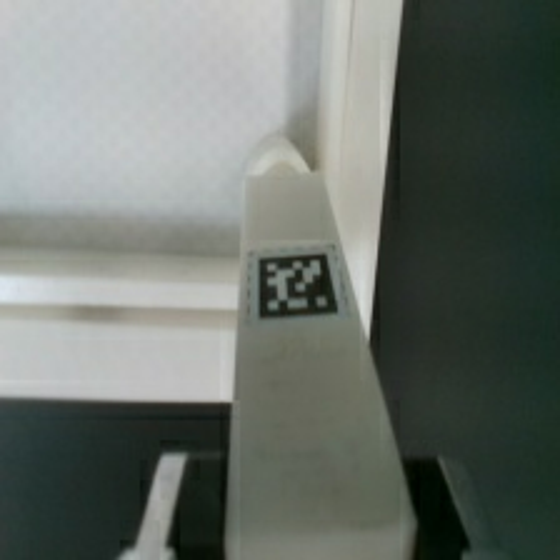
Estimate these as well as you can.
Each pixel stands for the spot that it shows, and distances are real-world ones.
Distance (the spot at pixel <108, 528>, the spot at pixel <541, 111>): 264 mm.
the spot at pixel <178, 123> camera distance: 186 mm.
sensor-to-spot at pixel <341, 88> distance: 166 mm.
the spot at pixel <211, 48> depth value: 182 mm.
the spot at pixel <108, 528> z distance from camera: 219 mm.
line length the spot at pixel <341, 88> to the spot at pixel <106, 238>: 118 mm.
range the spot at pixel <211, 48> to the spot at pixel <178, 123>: 25 mm.
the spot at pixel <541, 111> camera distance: 207 mm.
